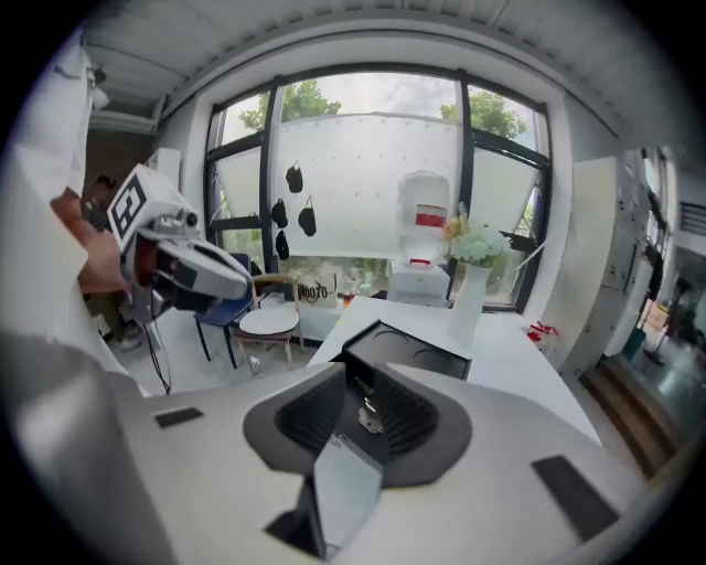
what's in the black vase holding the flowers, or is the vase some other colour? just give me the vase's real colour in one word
white
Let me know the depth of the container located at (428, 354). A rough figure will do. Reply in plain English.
It's roughly 1 foot from the lens.
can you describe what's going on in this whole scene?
a fisheye view of a bright room shows a white table with a vase of pale flowers, a black tray and a water dispenser near big dark-framed windows. on the left someone is holding a white handheld device with a black and white marker cube on it, and there are a couple of chairs behind. the camera's own gripper is in the foreground, and some lockers or cabinets stand off to the right.
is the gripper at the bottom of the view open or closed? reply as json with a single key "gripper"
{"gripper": "open"}
